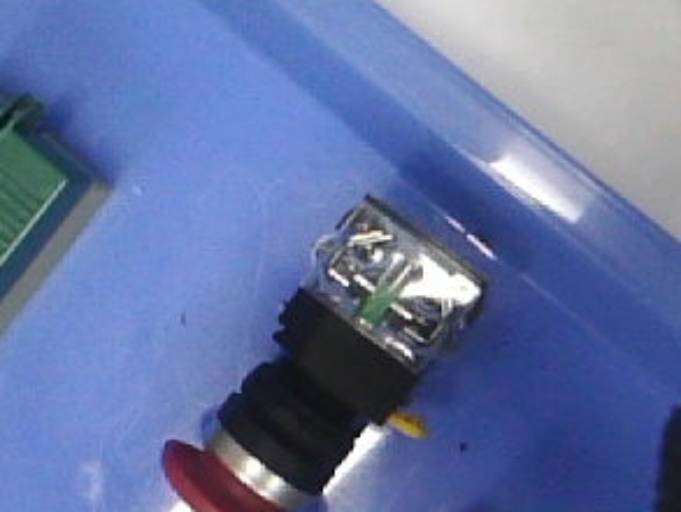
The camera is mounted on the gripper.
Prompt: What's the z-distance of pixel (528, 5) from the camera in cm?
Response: 27.5 cm

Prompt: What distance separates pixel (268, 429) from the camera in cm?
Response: 23.7 cm

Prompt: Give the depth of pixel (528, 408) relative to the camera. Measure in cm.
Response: 26.8 cm

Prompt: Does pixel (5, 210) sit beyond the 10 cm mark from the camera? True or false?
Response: true

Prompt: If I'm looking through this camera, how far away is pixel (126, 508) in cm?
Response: 28.1 cm

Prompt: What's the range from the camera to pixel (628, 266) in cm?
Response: 24.2 cm

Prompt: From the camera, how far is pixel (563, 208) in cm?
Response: 24.3 cm

